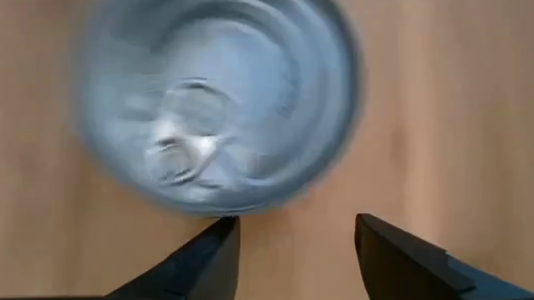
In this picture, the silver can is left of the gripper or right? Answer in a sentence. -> Horizontally, the silver can is offset from the gripper to the left.
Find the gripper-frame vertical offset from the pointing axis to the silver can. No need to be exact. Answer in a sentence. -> According to the wrist camera, the silver can sits relative to the claw's center line at 5cm up.
